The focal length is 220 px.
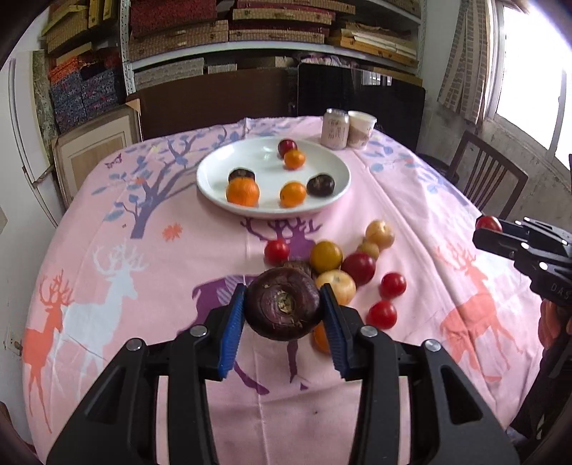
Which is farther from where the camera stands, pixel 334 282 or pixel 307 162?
pixel 307 162

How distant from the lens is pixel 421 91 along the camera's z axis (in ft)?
3.406

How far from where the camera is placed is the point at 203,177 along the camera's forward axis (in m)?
0.329

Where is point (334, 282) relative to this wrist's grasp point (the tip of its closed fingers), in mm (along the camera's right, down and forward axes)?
(50, 10, 74)

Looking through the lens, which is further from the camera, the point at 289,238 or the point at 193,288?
the point at 289,238

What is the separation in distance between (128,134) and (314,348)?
1.237m

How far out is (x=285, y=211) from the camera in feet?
0.867

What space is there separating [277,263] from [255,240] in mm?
54

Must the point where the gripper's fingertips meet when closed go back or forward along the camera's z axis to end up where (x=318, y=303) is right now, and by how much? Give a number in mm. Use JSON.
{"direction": "back", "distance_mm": 23}

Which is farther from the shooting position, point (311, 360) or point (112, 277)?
point (112, 277)

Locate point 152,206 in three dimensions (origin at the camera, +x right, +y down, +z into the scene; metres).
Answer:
(-0.218, -0.048, 0.319)

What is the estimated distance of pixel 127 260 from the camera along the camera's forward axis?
0.239 meters

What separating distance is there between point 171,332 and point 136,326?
0.044 metres

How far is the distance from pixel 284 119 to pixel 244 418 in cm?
70.7

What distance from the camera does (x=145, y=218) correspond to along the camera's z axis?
0.978 ft

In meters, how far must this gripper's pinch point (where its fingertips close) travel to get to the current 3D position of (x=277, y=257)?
0.106

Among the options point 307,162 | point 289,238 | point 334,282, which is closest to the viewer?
point 334,282

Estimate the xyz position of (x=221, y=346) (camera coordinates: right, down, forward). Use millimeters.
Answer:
(-23, 41, 73)

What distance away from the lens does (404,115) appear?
3.798ft

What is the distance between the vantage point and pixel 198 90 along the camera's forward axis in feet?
2.924

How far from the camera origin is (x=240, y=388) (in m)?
0.156

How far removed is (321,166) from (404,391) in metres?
0.376

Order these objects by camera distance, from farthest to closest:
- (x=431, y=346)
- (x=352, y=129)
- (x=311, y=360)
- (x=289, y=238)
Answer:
(x=352, y=129) → (x=289, y=238) → (x=311, y=360) → (x=431, y=346)

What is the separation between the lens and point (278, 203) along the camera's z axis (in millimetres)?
320

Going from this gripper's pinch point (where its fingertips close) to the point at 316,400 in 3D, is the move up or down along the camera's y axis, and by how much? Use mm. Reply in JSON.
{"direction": "down", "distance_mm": 107}

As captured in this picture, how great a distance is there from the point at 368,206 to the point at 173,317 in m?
0.316

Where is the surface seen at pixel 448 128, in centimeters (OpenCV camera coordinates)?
(117.1, -75.7, 108.5)
